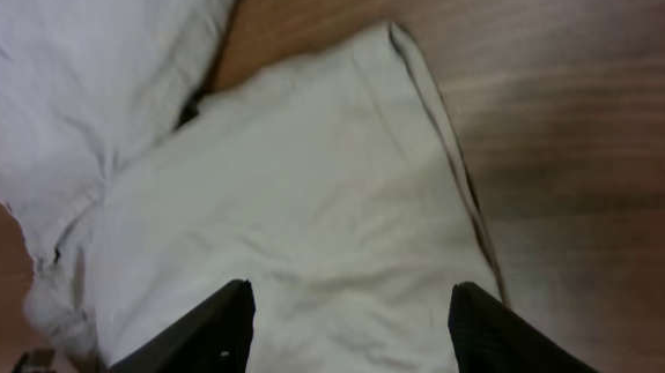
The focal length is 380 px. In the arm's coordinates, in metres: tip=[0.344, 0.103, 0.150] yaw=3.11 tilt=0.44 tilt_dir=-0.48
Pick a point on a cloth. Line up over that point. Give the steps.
Cloth: at (301, 198)
Going straight down, the gripper lands at: (451, 164)
Error right in the picture: about -0.111 m
Error up in the picture: about -0.039 m
Picture right, in the arm's axes = (cos(yaw), sin(yaw)) = (cos(3.11), sin(3.11)) = (-1.000, 0.032)
Picture up, in the arm's axes = (-sin(yaw), cos(yaw)) = (-0.032, -1.000)
Move = error right * picture right + error up * picture up = -0.111 * (-1.000, 0.032) + (-0.039) * (-0.032, -1.000) = (0.112, 0.035) m
New position = tip + move = (0.344, 0.103) + (0.112, 0.035) = (0.456, 0.138) m
Distance to move = sqrt(0.112^2 + 0.035^2) = 0.117 m
Lined up before the move (within 0.02 m)? 0.117 >= 0.02, so no
